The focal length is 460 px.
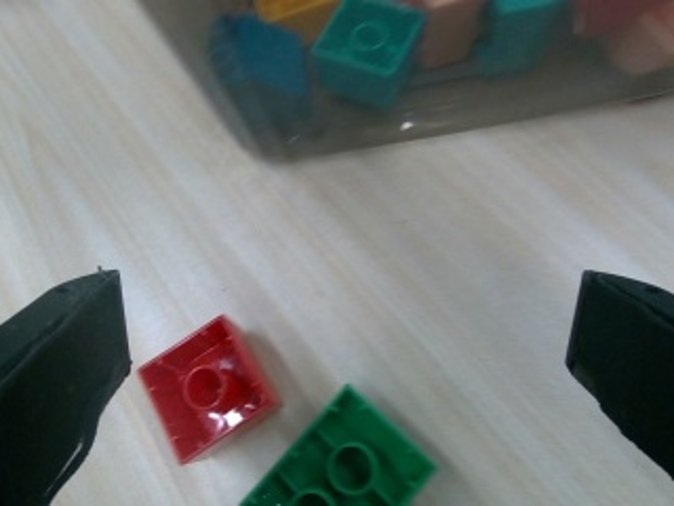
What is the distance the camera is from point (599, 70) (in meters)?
0.165

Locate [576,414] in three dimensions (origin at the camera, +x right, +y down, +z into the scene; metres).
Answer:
(0.073, 0.050, 0.145)

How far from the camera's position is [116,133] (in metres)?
0.197

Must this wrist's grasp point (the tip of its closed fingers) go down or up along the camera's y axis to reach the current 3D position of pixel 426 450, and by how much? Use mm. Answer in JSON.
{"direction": "down", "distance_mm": 53}

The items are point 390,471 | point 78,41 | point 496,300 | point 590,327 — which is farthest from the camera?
point 78,41

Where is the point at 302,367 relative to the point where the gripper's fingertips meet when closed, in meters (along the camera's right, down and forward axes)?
(-0.013, 0.031, 0.043)

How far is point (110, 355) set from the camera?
7.8cm

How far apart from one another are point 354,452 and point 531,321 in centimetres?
7.3

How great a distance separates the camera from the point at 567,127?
180 mm

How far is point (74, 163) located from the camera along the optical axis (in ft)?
0.635

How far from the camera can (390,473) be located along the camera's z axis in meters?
0.131

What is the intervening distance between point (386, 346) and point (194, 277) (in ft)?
0.248

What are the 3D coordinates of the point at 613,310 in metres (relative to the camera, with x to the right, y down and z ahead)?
(0.047, 0.010, 0.082)

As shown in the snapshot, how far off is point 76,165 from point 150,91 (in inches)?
1.85

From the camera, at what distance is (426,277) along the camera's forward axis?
16.3 cm

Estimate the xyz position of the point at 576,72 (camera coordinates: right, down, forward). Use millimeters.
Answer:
(86, -65, 170)

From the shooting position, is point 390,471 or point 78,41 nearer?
point 390,471

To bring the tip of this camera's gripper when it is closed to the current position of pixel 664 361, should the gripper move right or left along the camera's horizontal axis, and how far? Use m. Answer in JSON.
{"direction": "right", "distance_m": 0.048}

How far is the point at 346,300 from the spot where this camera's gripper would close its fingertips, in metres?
0.051

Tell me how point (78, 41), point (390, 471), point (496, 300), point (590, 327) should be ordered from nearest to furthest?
point (590, 327) < point (390, 471) < point (496, 300) < point (78, 41)

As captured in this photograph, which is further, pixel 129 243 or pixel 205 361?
pixel 129 243

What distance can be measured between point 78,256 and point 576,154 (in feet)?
0.645

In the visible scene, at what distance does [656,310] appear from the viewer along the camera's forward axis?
0.075 metres

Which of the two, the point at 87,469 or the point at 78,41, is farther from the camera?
the point at 78,41

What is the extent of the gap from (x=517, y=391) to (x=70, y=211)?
7.24 inches

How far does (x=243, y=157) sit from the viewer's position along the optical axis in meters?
0.187

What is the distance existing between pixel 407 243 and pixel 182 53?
97 millimetres
